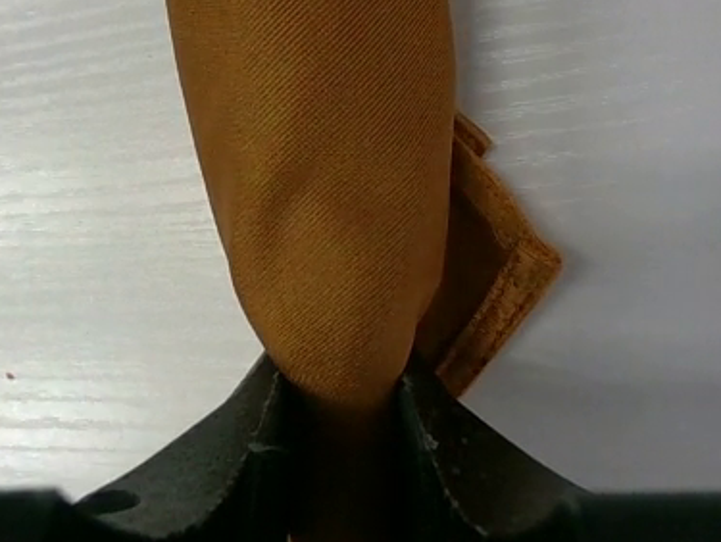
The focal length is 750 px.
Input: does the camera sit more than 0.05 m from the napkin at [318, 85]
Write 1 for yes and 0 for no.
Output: 1
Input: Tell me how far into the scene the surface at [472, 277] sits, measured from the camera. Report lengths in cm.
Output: 13.8 cm.
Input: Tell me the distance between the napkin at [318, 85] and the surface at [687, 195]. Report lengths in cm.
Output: 6.5 cm.
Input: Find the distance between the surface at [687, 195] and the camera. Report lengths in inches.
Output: 5.0 in.
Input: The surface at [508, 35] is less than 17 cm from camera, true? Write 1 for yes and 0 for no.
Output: 1
